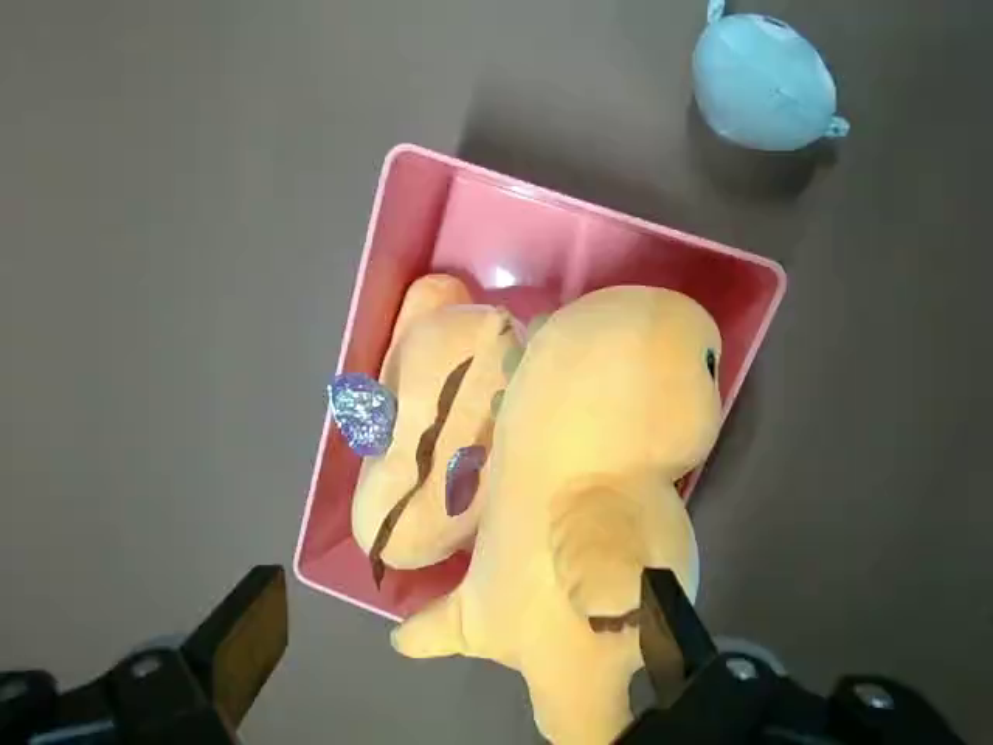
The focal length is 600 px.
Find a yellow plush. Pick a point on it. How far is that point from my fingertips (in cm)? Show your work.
Where the fingertips would meet: pixel (467, 576), depth ≈ 15.6 cm
Yellow plush: pixel (612, 399), depth ≈ 30.2 cm
Ahead = object depth - fingertip depth = 30.2 - 15.6 = 14.6 cm
Right of the fingertips ≈ 6.5 cm
Down from the fingertips ≈ -4.1 cm
Total distance = √(ahead² + right² + down²) = √(14.6² + 6.5² + (-4.1)²) = 16.5 cm
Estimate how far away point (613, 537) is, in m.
0.28
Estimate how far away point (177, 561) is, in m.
0.60
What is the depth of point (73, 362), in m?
0.56
